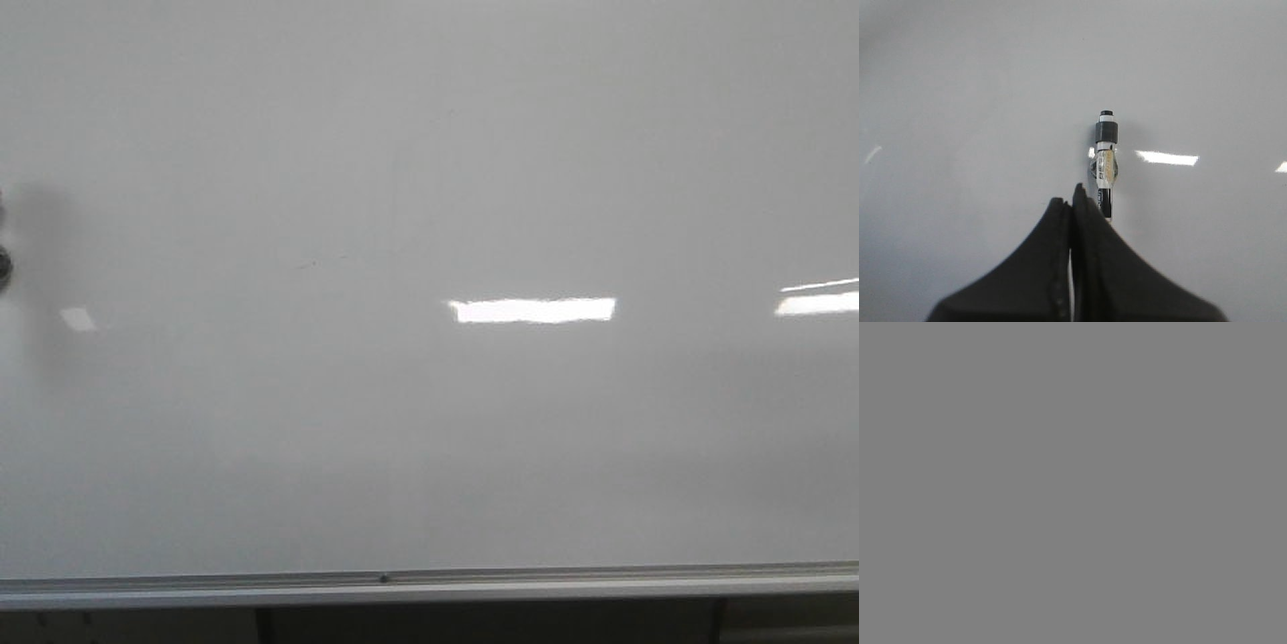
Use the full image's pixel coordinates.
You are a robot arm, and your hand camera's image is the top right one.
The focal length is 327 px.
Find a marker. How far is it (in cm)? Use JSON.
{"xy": [1104, 157], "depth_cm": 33.4}
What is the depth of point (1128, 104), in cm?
37.0
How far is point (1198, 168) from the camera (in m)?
0.364
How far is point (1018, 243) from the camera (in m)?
0.349
